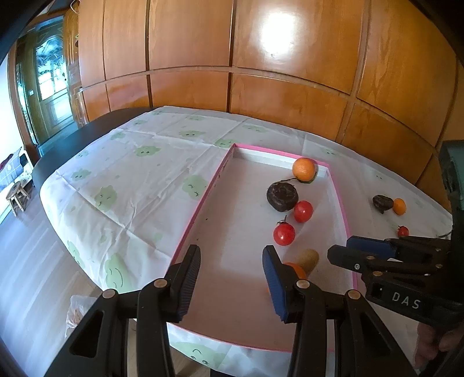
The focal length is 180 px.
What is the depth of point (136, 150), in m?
0.355
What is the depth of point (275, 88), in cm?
44.5
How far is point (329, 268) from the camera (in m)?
0.181
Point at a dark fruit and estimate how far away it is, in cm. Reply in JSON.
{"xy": [282, 195], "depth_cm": 23.1}
